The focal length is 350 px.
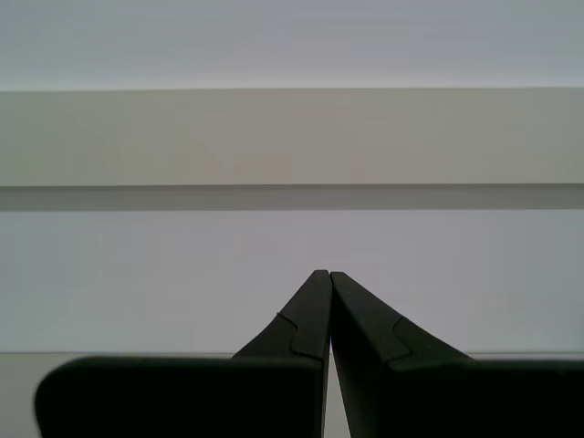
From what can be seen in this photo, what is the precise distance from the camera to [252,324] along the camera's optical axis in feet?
1.816

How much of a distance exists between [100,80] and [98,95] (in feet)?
0.140

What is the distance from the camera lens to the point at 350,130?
1.398 feet

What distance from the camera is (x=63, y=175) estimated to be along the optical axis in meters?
0.456

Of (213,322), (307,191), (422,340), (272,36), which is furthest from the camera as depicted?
(213,322)

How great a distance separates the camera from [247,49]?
0.427 metres

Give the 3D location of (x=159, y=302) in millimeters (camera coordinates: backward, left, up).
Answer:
(-546, 215, -127)

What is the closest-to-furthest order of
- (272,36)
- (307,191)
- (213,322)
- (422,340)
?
(422,340), (272,36), (307,191), (213,322)

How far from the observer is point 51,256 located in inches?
20.71

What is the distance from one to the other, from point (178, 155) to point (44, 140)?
0.166m

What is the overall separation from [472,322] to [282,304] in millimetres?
298

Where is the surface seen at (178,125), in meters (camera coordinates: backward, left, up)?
(-0.425, 0.144, 0.114)

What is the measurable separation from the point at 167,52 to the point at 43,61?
0.511 ft

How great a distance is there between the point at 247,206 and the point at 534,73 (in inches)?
15.75

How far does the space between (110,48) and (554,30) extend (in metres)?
0.531

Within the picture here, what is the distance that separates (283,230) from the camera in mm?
510

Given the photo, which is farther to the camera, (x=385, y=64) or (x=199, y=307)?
(x=199, y=307)

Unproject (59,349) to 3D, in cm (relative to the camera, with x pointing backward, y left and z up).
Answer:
(-57.3, 38.9, -21.1)

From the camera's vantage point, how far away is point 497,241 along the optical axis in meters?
0.510

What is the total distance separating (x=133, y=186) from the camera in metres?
0.493

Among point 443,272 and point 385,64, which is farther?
point 443,272

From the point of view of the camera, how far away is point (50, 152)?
0.442m

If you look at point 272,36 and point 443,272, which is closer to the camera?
point 272,36
